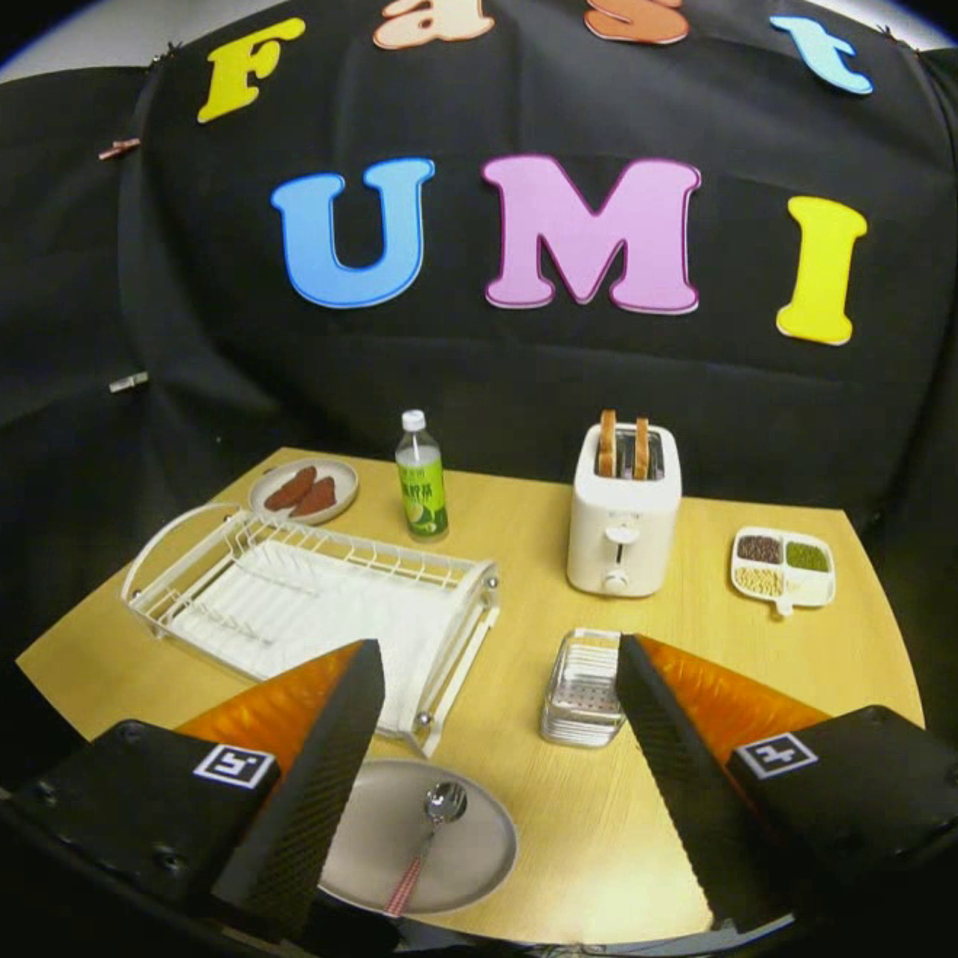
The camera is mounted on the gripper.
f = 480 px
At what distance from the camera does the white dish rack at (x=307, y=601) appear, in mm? 534 millimeters
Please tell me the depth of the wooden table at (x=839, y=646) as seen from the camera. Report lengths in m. 0.412 meters
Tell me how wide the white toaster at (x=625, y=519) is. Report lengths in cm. 11.7 centimeters
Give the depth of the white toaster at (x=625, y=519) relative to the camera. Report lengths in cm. 48.4 centimeters
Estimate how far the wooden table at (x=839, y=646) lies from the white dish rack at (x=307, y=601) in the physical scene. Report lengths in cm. 65.0 centimeters
